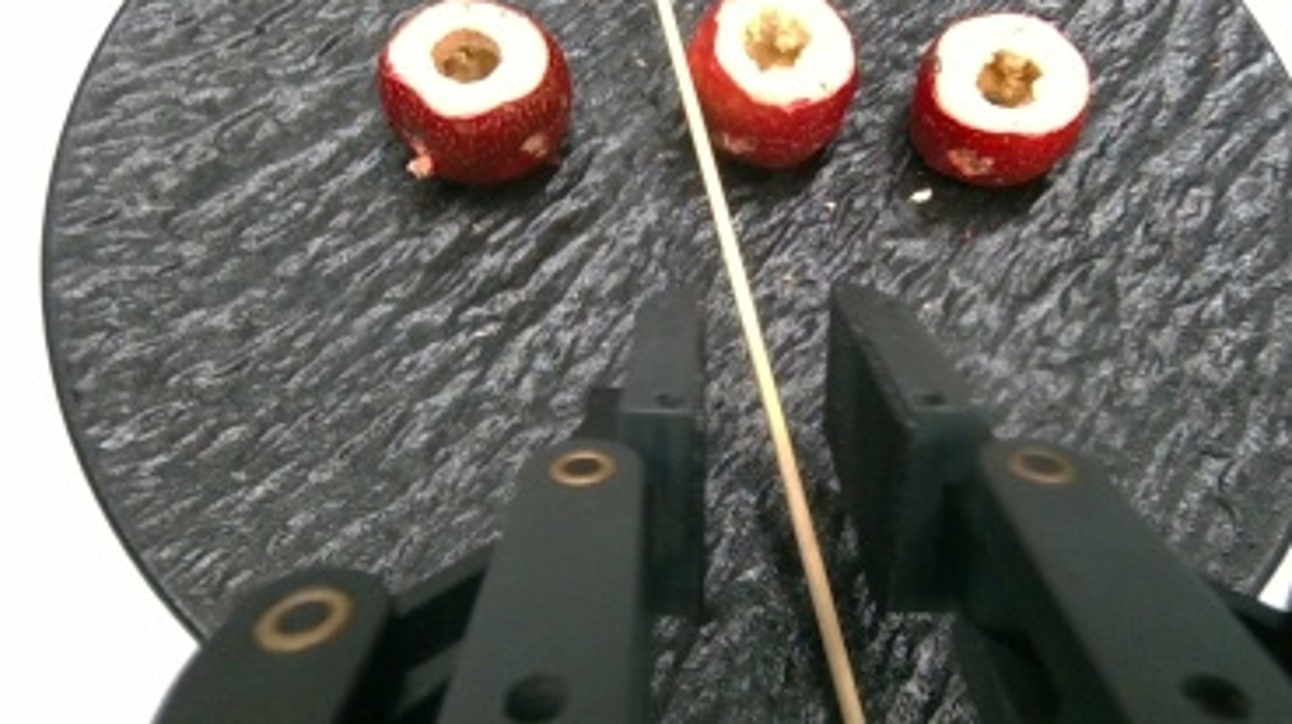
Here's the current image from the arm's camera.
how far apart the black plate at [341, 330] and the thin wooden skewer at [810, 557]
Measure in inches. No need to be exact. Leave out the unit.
3
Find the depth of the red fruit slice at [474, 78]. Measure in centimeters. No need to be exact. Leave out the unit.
12
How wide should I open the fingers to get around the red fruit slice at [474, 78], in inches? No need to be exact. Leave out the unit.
1
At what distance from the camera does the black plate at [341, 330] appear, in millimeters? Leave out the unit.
117
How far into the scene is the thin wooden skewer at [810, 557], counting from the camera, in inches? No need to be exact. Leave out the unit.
4
